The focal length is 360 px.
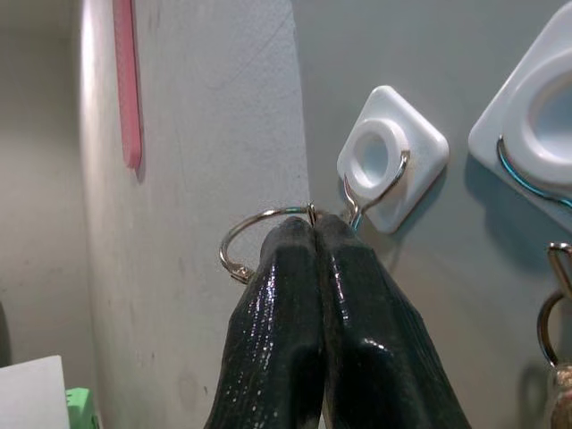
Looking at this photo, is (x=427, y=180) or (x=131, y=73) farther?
(x=131, y=73)

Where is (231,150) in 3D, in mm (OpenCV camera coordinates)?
(-37, -39, 244)

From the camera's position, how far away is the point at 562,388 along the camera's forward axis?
0.07 m

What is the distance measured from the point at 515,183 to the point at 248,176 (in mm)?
157

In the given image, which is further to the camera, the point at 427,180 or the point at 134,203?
the point at 134,203

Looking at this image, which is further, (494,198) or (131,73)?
(131,73)

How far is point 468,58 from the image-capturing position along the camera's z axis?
0.09 meters

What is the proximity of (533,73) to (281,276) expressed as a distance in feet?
0.22

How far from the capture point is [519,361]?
83mm

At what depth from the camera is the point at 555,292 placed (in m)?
0.08

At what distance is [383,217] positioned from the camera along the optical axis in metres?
0.12

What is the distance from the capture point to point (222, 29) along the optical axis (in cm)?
25.0

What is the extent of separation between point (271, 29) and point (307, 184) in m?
0.09

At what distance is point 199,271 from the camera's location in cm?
31.7

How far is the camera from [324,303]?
6.7 centimetres

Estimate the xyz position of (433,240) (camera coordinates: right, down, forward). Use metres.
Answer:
(0.043, 0.010, 0.104)

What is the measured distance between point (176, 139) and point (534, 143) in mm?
339

